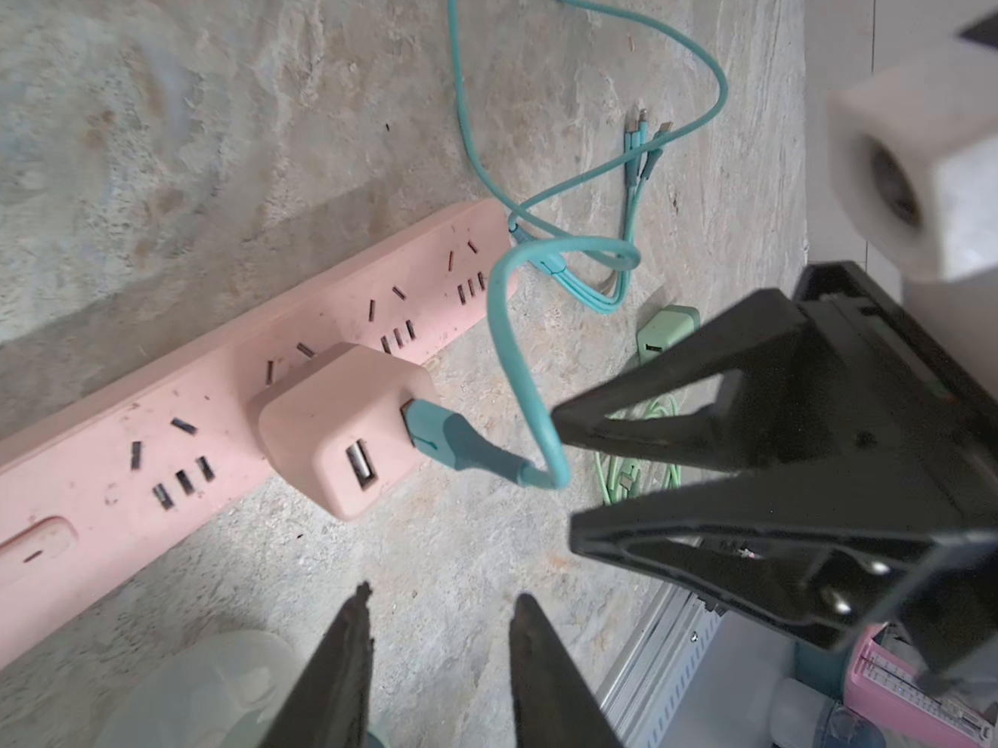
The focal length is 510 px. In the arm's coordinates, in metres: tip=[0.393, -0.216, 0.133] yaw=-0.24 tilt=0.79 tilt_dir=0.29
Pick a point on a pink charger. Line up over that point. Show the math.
Pink charger: pixel (336, 428)
Spot straight below the gripper: (314, 515)
Offset right in the image: about 0.004 m
Offset up in the image: about 0.022 m
Image right, in the arm's axes = (cos(yaw), sin(yaw)) = (cos(-0.24), sin(-0.24)) = (0.971, -0.238)
Image up, in the arm's axes = (-sin(yaw), cos(yaw)) = (0.238, 0.971)
Move = offset right * image right + offset up * image up = 0.004 * (0.971, -0.238) + 0.022 * (0.238, 0.971) = (0.009, 0.020) m
Goal = tip + move = (0.393, -0.216) + (0.009, 0.020) = (0.402, -0.196) m
Length of the move = sqrt(0.009^2 + 0.020^2) = 0.022 m
Lined up before the move (within 0.02 m)? 0.022 >= 0.02, so no
